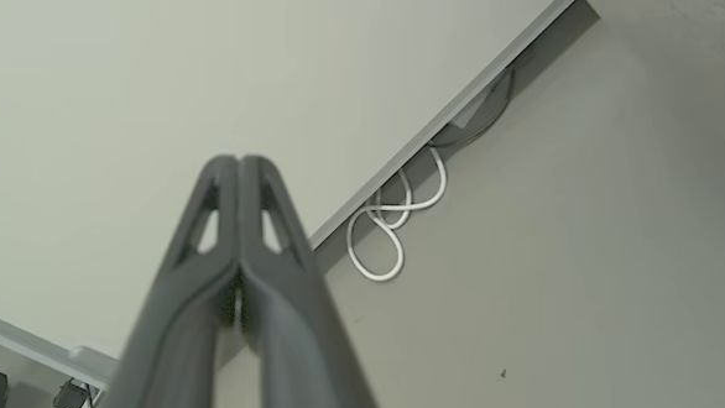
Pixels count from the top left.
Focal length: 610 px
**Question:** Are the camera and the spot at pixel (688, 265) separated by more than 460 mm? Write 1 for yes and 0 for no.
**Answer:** 1

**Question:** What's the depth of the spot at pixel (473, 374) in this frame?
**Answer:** 710 mm

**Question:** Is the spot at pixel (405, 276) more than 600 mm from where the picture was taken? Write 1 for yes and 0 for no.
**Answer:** 1

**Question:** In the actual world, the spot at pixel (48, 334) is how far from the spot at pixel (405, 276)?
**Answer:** 581 mm

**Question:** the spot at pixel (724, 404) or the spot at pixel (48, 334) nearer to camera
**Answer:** the spot at pixel (724, 404)

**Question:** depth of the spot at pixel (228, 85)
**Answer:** 740 mm

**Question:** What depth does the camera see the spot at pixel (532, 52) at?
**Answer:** 890 mm

